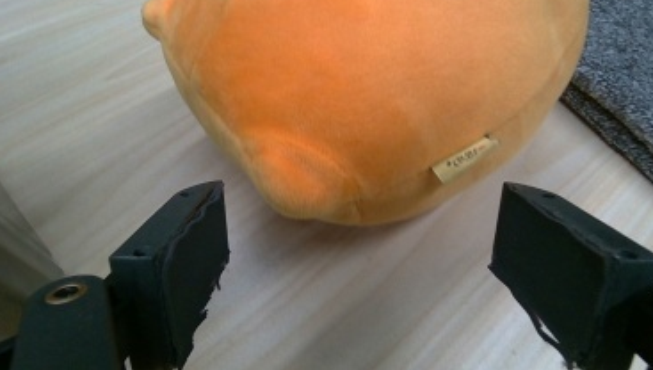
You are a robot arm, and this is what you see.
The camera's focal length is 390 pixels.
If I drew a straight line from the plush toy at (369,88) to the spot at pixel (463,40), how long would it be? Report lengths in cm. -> About 3.0 cm, straight-line.
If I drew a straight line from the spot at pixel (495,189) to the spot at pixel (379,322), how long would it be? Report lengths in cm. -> About 8.1 cm, straight-line.
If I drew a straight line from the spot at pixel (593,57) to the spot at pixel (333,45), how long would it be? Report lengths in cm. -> About 15.8 cm, straight-line.
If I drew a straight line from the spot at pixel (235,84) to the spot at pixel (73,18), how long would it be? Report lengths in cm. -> About 20.4 cm, straight-line.
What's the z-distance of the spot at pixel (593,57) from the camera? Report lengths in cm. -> Its depth is about 19.0 cm.
